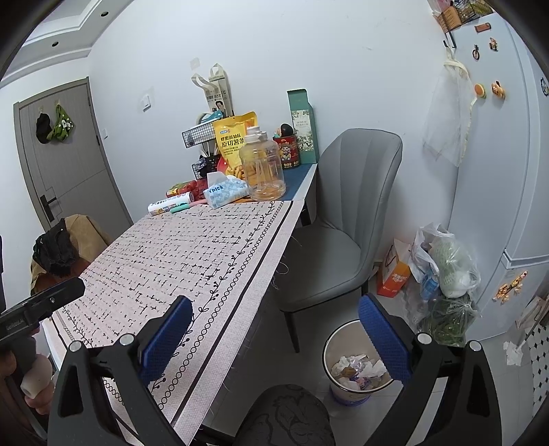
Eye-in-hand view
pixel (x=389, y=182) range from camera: 53.6 cm
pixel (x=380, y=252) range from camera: 115.2 cm
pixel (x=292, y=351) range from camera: 94.6 cm
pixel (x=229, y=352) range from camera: 25.7 cm
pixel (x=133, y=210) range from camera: 172.8 cm
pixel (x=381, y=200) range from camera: 55.1 cm
